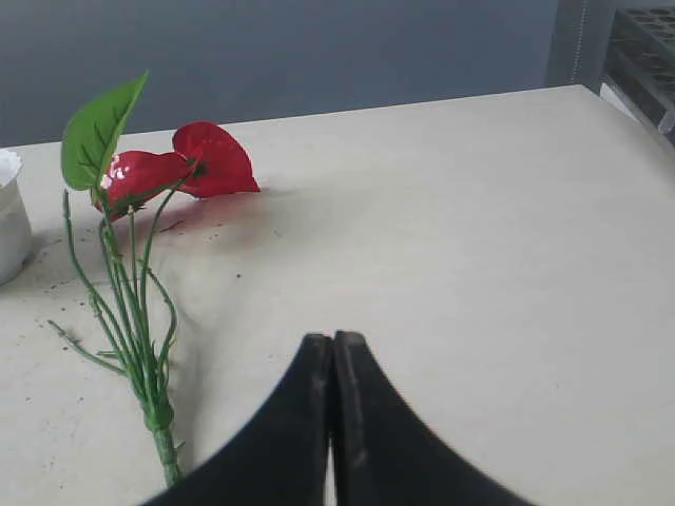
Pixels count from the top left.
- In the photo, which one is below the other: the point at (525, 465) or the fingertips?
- the point at (525, 465)
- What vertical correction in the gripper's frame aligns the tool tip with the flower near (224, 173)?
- down 2 in
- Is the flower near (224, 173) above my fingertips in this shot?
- yes
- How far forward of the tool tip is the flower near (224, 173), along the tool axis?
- 16 in
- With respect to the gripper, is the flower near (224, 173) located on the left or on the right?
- left
